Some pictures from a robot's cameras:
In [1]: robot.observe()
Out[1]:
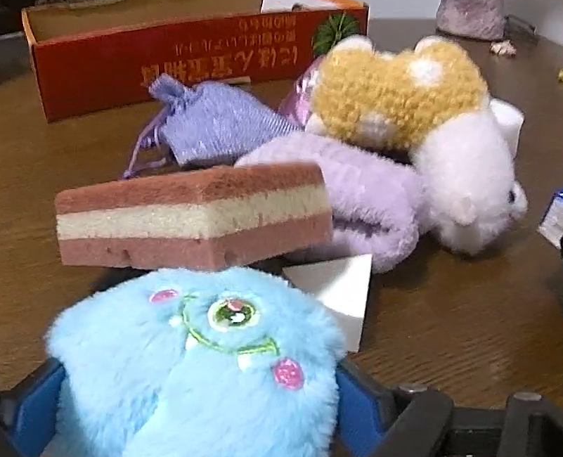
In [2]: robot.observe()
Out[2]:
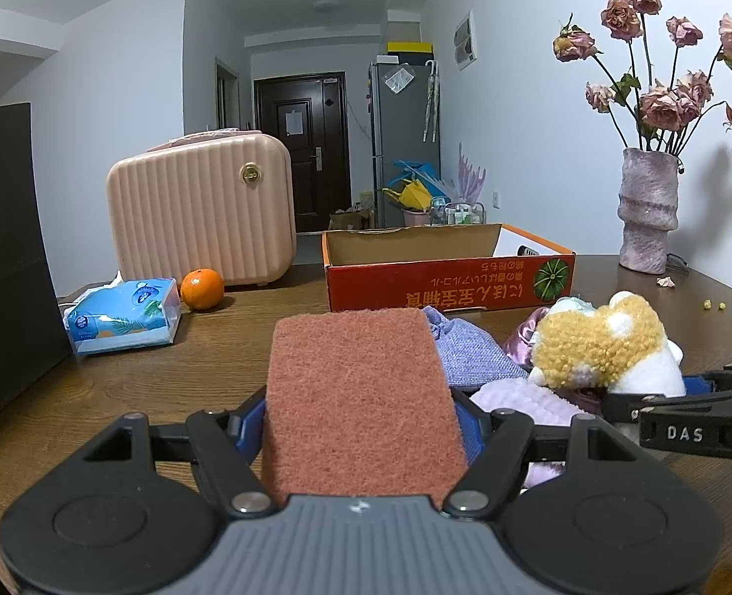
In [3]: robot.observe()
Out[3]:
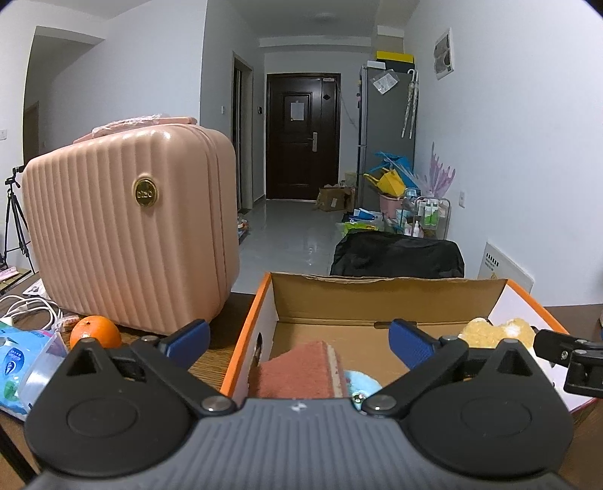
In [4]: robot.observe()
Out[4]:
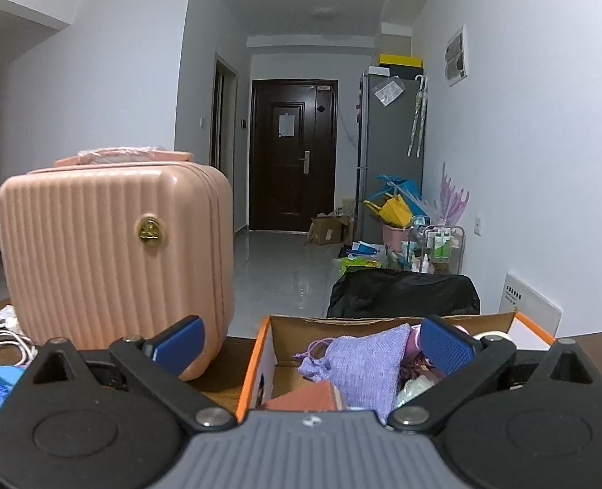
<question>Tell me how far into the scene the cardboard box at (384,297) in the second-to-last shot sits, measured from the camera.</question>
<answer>approx. 323 millimetres</answer>
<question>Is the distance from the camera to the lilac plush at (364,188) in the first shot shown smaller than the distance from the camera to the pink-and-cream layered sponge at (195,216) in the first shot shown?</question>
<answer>no</answer>
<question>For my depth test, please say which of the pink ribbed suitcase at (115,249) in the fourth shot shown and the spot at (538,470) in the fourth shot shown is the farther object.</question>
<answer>the pink ribbed suitcase at (115,249) in the fourth shot shown</answer>
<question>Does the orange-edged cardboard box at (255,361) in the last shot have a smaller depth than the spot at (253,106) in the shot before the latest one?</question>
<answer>yes</answer>
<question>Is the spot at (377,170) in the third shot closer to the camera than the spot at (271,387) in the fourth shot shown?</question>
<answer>no</answer>
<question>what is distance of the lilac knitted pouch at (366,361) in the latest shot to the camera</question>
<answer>approx. 298 millimetres</answer>
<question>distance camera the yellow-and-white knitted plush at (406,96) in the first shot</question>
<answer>approx. 263 millimetres</answer>
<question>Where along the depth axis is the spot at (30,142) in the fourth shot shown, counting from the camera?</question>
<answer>approx. 2426 millimetres</answer>
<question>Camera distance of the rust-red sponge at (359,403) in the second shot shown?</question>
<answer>approx. 124 millimetres</answer>
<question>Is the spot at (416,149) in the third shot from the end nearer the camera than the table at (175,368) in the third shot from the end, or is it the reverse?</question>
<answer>the table at (175,368) in the third shot from the end</answer>
